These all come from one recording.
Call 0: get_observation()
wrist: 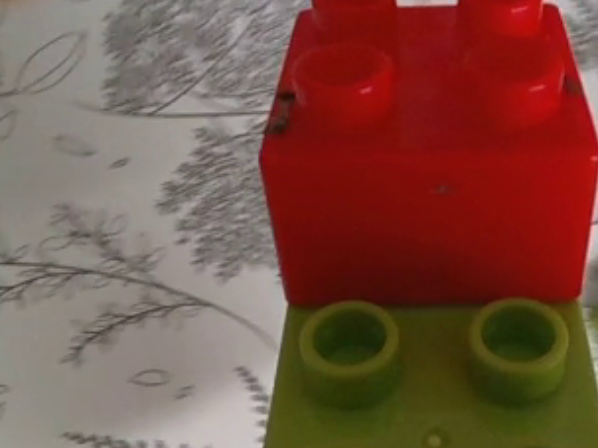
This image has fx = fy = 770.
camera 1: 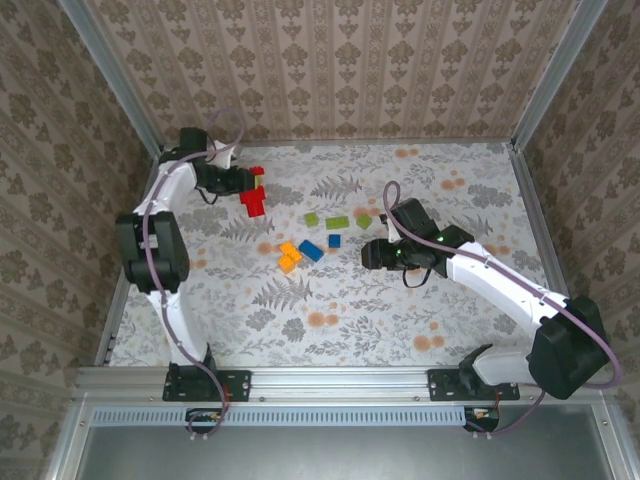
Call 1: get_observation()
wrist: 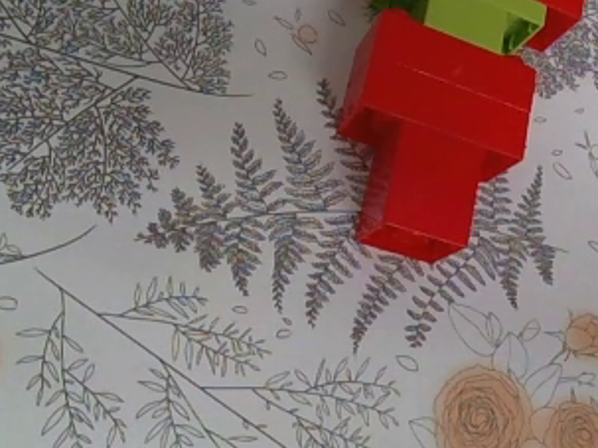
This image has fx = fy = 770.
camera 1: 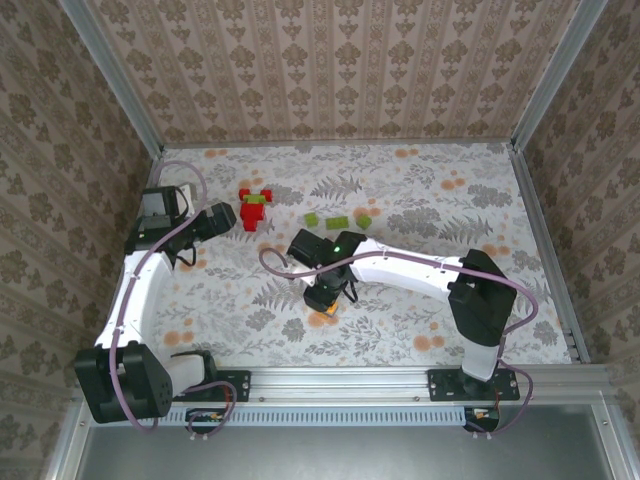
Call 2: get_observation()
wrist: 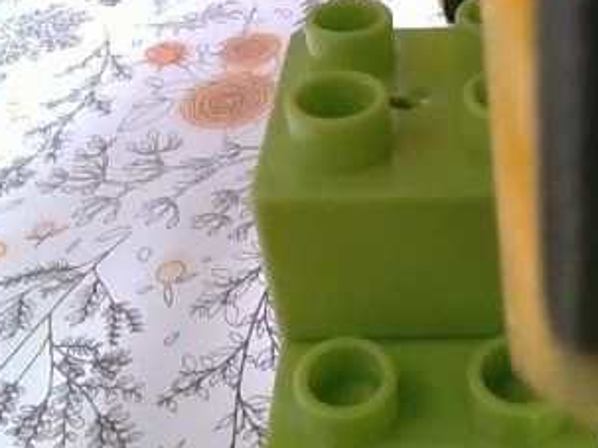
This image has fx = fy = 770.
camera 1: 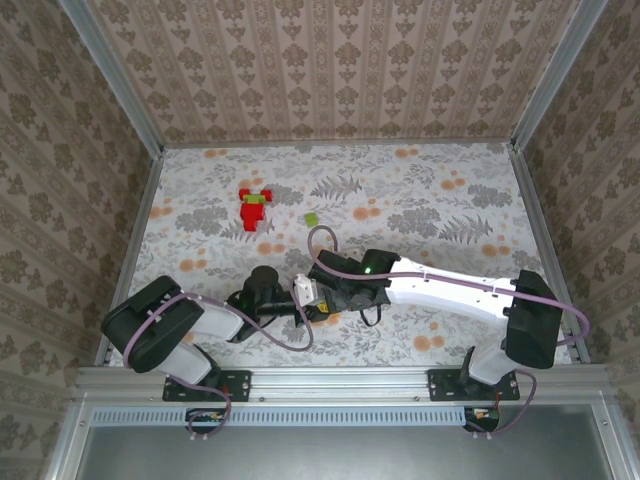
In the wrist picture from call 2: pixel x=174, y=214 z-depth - 0.271 metres
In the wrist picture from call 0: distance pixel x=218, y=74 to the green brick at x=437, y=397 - 0.150 metres
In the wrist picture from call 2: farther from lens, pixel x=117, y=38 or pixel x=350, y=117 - pixel x=117, y=38
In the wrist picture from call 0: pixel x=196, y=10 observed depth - 0.210 metres
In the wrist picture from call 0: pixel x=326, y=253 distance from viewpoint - 0.081 metres
